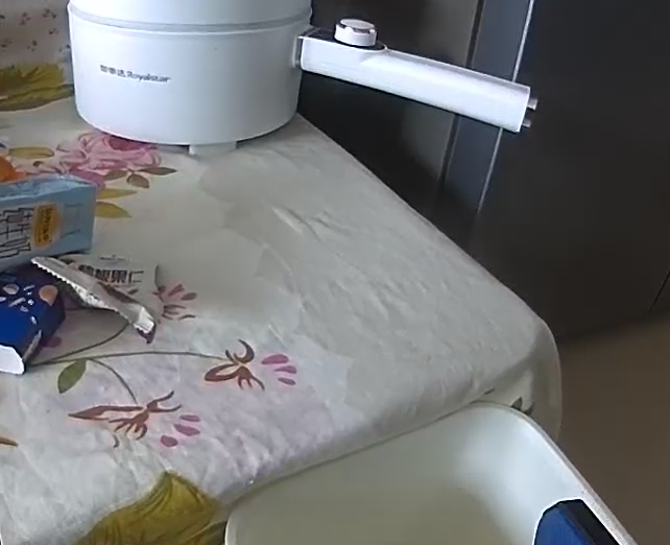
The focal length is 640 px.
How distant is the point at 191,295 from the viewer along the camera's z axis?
395mm

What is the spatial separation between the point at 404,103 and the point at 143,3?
0.339m

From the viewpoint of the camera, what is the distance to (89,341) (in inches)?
13.75

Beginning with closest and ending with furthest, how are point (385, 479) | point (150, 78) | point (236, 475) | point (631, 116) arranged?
point (236, 475) → point (385, 479) → point (150, 78) → point (631, 116)

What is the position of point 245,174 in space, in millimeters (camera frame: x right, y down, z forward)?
(-73, -81, 527)

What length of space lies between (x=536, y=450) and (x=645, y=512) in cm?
38.7

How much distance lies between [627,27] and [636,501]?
524 mm

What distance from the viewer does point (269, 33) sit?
503mm

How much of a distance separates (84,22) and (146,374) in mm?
324

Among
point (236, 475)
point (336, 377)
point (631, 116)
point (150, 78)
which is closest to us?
point (236, 475)

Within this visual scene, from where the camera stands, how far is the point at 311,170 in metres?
0.548

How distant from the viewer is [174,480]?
0.932 feet

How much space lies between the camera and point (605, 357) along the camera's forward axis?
2.831 feet

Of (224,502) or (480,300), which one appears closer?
(224,502)

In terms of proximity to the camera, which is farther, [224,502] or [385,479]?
[385,479]

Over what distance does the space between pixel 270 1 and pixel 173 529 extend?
397mm

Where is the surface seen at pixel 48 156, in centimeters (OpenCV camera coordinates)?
(-24.8, -10.6, 51.7)

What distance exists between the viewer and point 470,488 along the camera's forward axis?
0.449 meters

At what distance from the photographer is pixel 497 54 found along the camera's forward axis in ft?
1.782

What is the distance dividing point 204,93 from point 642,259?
0.608 metres

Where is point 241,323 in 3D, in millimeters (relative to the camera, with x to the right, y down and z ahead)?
(-56, 30, 381)

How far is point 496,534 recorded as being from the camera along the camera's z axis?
1.464ft
